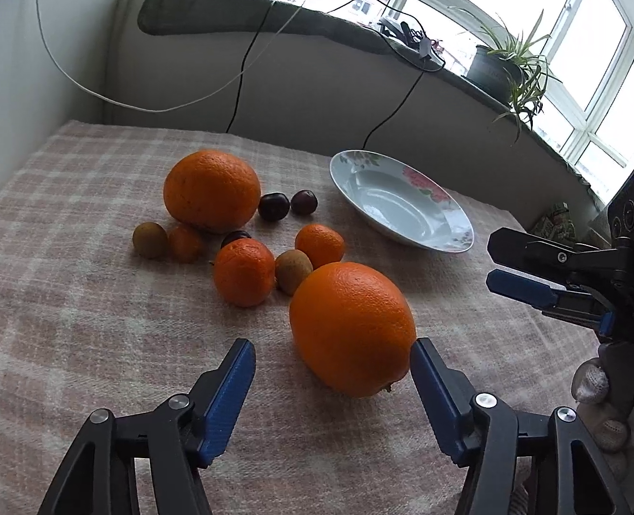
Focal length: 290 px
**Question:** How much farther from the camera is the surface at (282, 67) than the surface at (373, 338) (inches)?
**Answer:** ~10.4 in

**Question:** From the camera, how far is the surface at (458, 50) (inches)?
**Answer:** ~38.8 in

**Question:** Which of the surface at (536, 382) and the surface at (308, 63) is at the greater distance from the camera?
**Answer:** the surface at (308, 63)

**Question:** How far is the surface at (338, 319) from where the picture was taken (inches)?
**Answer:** ~5.2 in

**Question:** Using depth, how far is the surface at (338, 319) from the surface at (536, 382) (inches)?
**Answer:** ~9.3 in

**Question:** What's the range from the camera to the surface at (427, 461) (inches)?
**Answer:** ~5.4 in

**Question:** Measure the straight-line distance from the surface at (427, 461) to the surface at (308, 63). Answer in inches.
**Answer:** ~20.1 in

